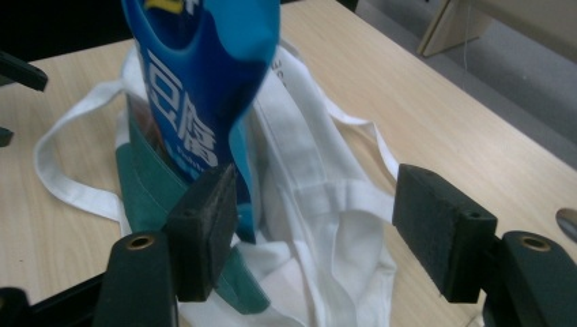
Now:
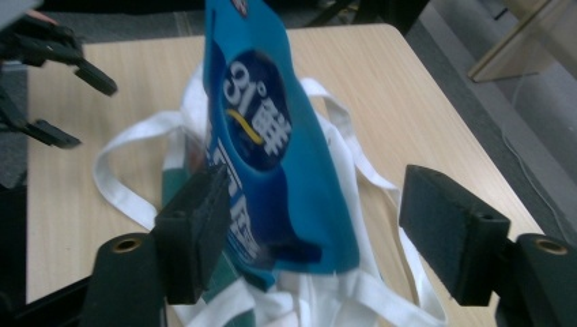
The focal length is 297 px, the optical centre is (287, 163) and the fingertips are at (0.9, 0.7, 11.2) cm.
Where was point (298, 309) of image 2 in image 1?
[296, 253]
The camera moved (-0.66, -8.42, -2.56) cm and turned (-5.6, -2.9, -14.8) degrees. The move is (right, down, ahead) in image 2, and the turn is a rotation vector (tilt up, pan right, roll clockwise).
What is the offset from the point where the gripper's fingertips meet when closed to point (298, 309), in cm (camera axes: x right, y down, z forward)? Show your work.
In image 1: (296, 253)
Lens distortion: small
Without the rotation = (296, 253) rotated by (5.6, 2.9, 14.8) degrees = (291, 224)
Parallax in y = 224 - 309 = -85 px
Pixels from centre = 224 - 163 = 61 px
Depth = (focal length * move down - pixels from centre * move ahead) / parallax = (297 * (-8.42) - 61 * (-2.56)) / (-85) = (-2500.74 - (-156.16)) / (-85) = -2344.58 / (-85) = 27.6 cm
Right of the camera ~ 1.0 cm
Down from the camera ~ 13.7 cm
From the fingertips = (right, down, depth) - fingertips = (1.0, 13.7, 27.6) - (0.9, 0.7, 11.2) = (0.1, 13.0, 16.4) cm
Between the fingers? no
